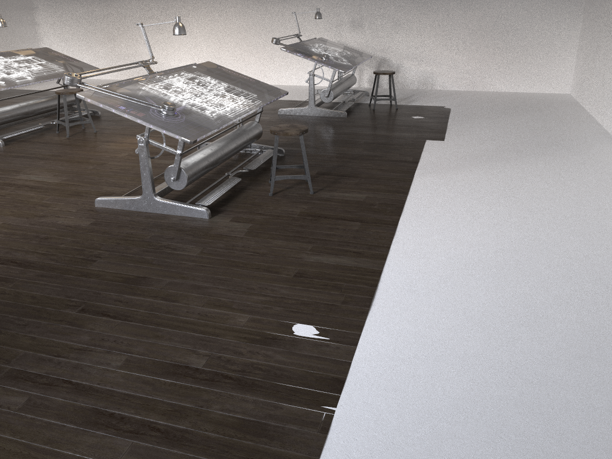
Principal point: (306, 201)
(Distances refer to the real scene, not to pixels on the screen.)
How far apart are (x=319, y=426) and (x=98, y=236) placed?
227 centimetres

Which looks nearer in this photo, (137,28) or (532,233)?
(532,233)

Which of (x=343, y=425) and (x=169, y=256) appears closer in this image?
(x=343, y=425)

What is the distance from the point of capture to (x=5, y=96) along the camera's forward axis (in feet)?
30.0

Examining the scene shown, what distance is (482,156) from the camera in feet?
17.4

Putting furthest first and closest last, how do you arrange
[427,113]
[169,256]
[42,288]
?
[427,113] > [169,256] > [42,288]

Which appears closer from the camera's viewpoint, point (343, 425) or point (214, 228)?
point (343, 425)

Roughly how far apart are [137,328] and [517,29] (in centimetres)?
807

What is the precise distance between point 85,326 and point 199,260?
82 cm

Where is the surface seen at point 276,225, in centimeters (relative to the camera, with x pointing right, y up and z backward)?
(-21, -17, -375)

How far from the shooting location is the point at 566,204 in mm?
4057

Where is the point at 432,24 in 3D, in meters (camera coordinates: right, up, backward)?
(2.12, 2.98, -8.90)

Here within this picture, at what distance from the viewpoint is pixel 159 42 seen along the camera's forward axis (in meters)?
10.4

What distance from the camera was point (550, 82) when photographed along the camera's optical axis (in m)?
8.69

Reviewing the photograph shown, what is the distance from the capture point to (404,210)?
4.00 metres

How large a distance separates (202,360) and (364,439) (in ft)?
2.66

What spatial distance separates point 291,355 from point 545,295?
1.43 m

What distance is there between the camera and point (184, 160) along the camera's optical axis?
4.03m

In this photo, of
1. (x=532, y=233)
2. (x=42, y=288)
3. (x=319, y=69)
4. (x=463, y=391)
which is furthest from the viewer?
(x=319, y=69)

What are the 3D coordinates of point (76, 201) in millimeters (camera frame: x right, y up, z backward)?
(-1844, 1, -4259)

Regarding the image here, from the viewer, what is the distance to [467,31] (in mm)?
8779

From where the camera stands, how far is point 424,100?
8.31 m

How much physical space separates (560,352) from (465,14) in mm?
7503
